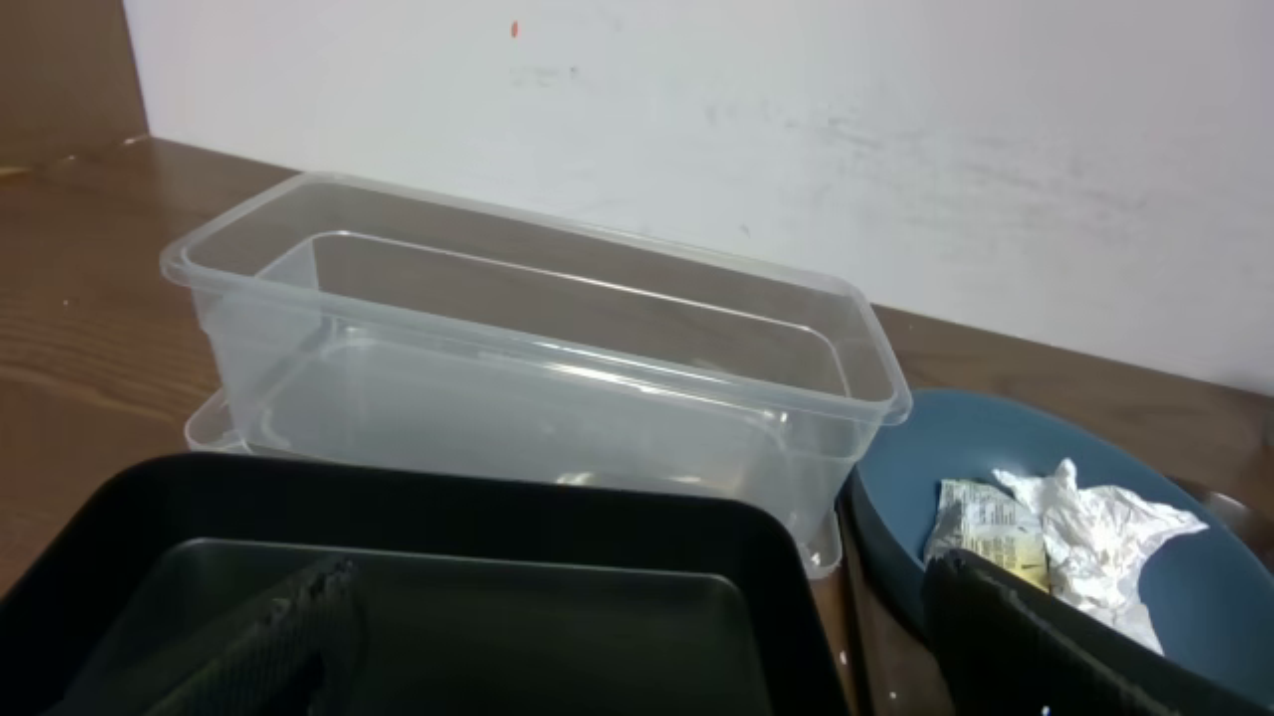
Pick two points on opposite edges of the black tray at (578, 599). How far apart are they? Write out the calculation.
Physical span ≈ 27.2 cm
Opposite edges: (16, 585), (804, 584)
Span in the image = √((804 - 16)² + (585 - 584)²) = 788 px
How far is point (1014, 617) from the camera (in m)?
0.07
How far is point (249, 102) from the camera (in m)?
0.60
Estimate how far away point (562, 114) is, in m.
0.57
